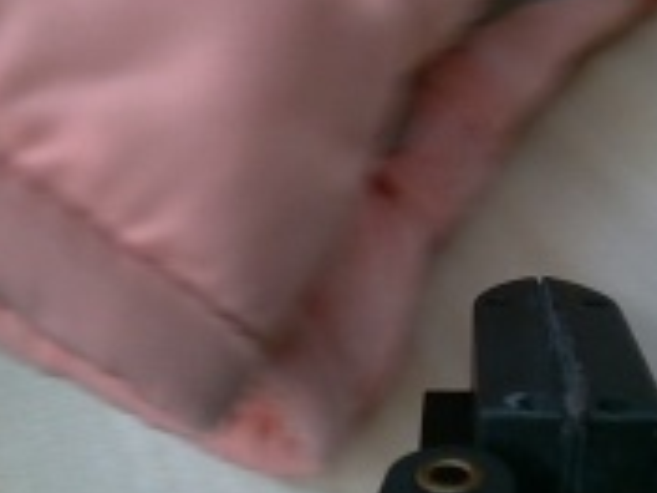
What is the distance between the camera and point (27, 427) (millimetres)? Just the number. -> 153
How much further from the lens than point (263, 136) is point (614, 158) (millimetres)? Just the number. -> 25
Looking at this photo, would you say point (91, 147) is nearer to the camera than point (606, 356)? (Y/N) -> N
What's the camera's distance to point (408, 367) (millimetres)? Just the number. -> 133
How far does point (524, 442) lie from the point of view of this shot (millimetres)? Just the number. -> 74
So how far is point (408, 367) from point (614, 158) (millimetres)? Just the number. -> 51
Between point (524, 442) and point (606, 356), how far is it (millimetres)? Just the number. -> 15
